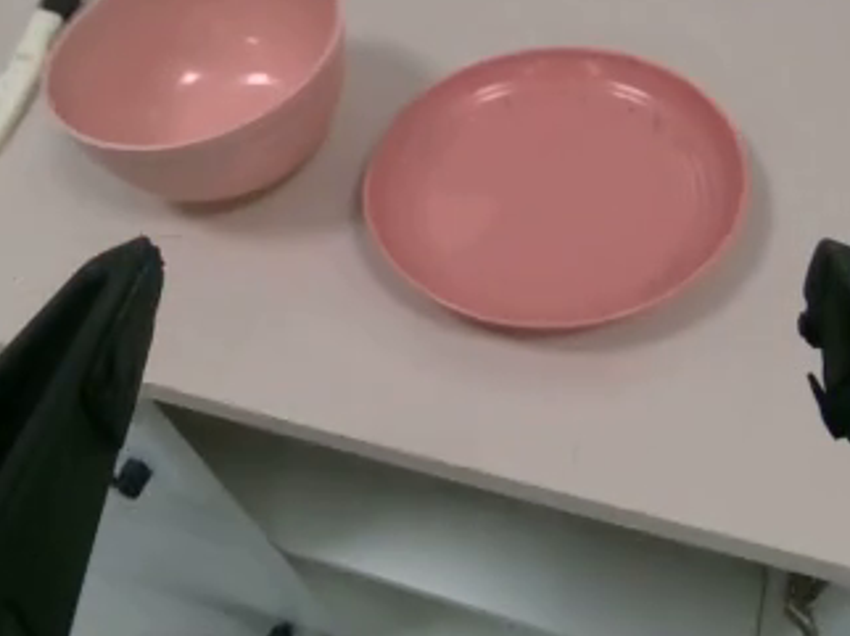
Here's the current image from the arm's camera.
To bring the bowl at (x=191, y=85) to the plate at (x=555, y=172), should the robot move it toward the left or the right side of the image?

Right.

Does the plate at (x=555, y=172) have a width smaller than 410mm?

Yes.

